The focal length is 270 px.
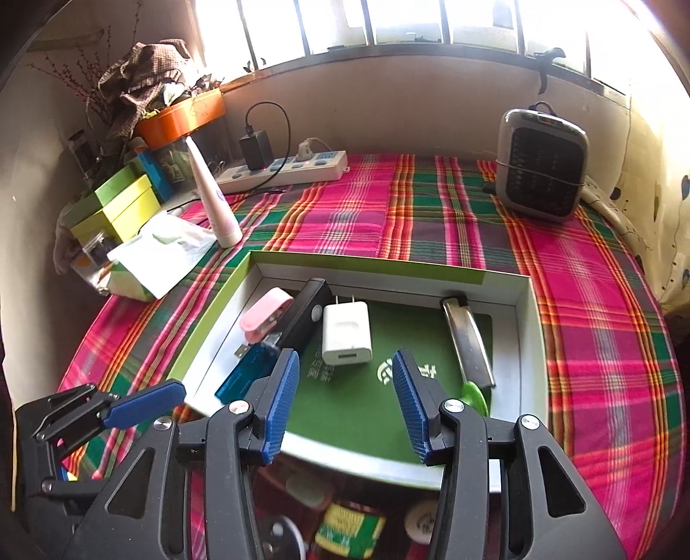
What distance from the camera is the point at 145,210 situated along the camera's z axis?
463 millimetres

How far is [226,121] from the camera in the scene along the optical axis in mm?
534

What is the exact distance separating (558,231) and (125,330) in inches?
21.88

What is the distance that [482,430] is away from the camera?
0.06 metres

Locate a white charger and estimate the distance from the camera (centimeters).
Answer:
(347, 331), 17.7 centimeters

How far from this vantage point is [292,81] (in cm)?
43.1

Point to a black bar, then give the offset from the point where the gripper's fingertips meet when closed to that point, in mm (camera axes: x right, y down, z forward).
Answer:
(304, 321), offset (-29, -13, 59)

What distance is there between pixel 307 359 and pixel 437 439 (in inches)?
5.31

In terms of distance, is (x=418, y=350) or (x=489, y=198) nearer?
(x=418, y=350)

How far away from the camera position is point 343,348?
6.64 inches

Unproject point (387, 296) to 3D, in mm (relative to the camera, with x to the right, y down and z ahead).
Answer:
(36, 6, 218)

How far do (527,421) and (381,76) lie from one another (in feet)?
1.77

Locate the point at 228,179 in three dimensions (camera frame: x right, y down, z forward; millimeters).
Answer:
(-215, -206, 434)

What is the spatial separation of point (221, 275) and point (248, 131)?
0.952ft

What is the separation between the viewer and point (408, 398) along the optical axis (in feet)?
0.29

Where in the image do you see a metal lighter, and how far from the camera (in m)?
(467, 340), 0.167 m

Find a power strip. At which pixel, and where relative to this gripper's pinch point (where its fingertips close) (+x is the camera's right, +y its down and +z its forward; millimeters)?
(284, 170), offset (-98, -232, 270)

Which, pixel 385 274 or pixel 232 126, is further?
pixel 232 126

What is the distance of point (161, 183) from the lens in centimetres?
49.9

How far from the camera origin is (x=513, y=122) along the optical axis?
207 mm

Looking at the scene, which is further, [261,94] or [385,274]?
[261,94]

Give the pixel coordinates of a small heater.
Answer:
[541,166]

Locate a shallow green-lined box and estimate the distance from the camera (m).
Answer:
(530, 327), 0.150 m
